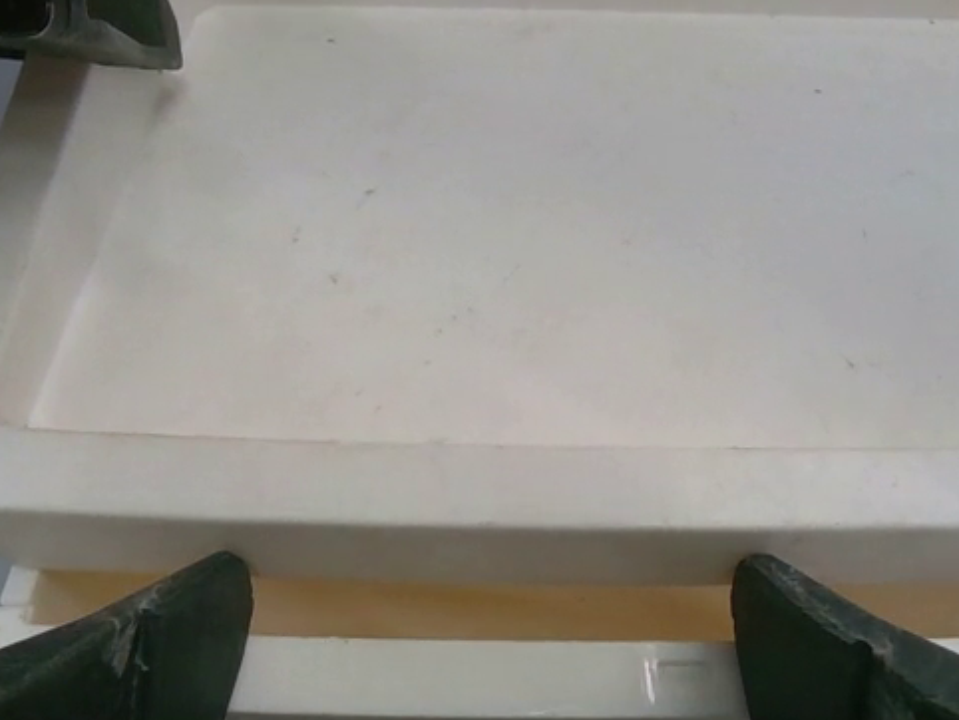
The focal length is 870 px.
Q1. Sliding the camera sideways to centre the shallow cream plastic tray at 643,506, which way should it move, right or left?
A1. Right.

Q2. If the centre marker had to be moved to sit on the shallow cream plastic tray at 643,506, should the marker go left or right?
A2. Right.

